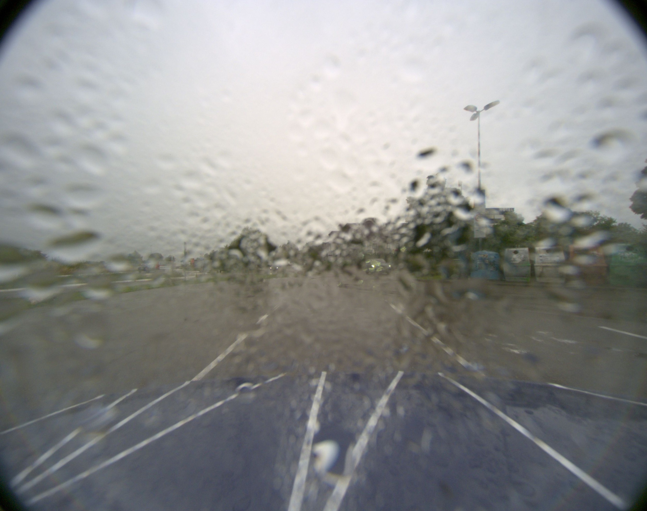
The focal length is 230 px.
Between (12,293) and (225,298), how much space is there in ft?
77.3

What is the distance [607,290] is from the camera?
865cm

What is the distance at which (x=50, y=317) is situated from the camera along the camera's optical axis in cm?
699

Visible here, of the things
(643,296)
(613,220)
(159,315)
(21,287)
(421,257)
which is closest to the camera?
(159,315)

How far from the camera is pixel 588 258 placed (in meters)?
9.43

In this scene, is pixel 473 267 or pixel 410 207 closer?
pixel 473 267

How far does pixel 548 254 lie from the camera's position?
34.3ft

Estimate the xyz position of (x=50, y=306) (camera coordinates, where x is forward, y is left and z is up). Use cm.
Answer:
(826, 998, -174)

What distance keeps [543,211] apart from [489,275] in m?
47.3

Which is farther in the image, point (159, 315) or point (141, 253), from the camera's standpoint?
point (141, 253)

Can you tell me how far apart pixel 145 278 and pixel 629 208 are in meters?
42.1

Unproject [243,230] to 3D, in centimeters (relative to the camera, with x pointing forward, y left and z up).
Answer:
(2472, 882, 298)

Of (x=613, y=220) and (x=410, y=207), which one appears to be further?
(x=613, y=220)

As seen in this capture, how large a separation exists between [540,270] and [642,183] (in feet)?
23.9

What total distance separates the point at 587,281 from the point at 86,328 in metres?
17.6

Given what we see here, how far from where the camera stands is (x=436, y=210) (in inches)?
617

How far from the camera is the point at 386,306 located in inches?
303

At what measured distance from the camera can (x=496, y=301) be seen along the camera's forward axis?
1176cm

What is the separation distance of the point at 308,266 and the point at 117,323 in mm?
42169

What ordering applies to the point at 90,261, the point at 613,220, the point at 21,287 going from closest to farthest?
the point at 21,287 → the point at 90,261 → the point at 613,220

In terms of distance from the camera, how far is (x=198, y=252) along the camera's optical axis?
47.5m

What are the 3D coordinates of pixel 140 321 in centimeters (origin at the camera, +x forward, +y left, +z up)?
(646, 522, -180)

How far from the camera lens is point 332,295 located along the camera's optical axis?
10.1 meters
